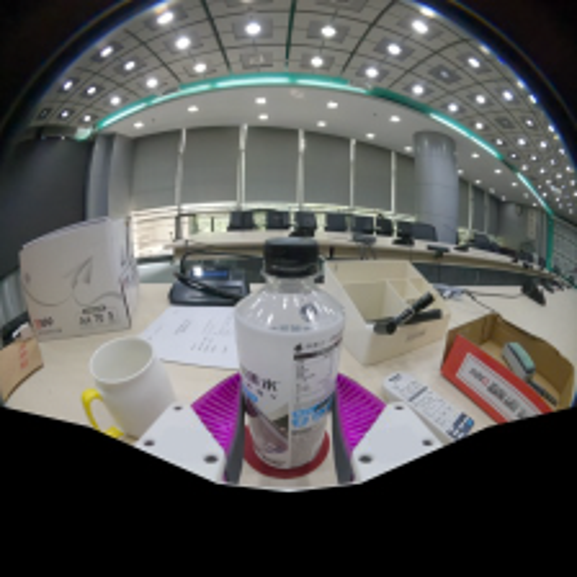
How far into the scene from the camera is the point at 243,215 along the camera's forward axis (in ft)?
13.951

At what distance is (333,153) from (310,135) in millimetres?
720

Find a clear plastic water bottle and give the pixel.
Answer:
(289, 354)

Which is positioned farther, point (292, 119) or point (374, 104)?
point (292, 119)

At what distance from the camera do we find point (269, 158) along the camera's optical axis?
442.1cm

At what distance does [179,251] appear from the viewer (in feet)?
5.137

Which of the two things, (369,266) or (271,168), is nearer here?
(369,266)

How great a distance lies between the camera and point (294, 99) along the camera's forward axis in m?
2.754

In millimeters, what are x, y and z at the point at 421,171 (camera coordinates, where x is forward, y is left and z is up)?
(3534, -2670, 2360)

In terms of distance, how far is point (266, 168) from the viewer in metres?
4.494

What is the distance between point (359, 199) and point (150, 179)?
5.052m

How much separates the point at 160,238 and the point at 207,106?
118.65 inches

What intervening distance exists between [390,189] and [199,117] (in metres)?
5.033

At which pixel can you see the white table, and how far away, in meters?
(199, 379), 0.269 meters

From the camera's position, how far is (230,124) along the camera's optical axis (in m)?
3.846

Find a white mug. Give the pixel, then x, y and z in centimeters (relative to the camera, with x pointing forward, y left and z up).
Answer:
(124,385), at (13.9, 14.2, -8.4)

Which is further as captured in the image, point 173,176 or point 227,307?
point 173,176

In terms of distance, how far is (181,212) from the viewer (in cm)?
432.4

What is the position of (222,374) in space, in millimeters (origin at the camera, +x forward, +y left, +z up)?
(285, 93, -121)

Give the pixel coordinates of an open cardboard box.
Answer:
[506,364]

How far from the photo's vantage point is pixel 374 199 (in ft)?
17.435
